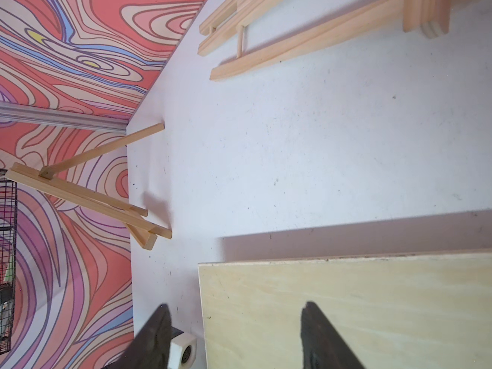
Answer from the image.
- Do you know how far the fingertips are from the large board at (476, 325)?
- I'd put it at 134 mm.
